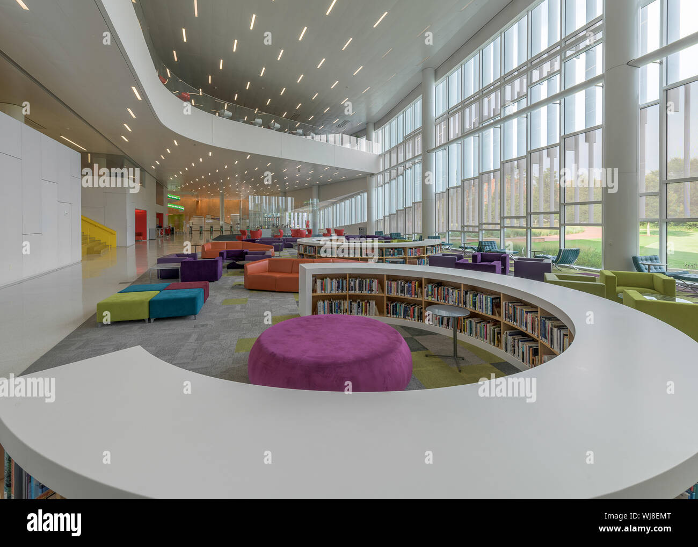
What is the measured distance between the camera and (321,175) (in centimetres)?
2562

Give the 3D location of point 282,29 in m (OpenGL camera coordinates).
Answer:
(-2.35, 8.59, -13.24)

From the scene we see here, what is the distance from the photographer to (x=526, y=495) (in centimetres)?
110

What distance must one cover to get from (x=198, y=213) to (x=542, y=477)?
169 ft

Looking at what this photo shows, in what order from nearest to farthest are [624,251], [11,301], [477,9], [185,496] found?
[185,496] → [11,301] → [624,251] → [477,9]

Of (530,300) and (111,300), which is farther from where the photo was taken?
(111,300)

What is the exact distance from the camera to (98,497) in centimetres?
115

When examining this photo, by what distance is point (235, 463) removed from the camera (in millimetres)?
1255

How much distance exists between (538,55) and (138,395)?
14625 mm

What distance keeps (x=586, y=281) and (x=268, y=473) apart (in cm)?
592

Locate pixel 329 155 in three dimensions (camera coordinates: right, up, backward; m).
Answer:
(-1.12, 6.78, -21.56)

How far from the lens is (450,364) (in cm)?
483

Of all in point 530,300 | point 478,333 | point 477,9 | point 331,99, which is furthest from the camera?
point 331,99

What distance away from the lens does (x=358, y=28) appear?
1306 centimetres

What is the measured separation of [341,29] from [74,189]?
1105cm

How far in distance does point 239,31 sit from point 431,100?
346 inches

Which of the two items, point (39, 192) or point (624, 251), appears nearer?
point (624, 251)

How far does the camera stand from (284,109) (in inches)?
922

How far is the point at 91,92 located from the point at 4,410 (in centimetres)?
1211

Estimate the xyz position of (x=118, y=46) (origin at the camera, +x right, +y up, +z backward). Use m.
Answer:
(-4.89, 4.83, -8.01)

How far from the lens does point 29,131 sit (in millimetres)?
9992

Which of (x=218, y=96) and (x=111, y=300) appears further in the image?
(x=218, y=96)

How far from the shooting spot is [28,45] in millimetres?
8062
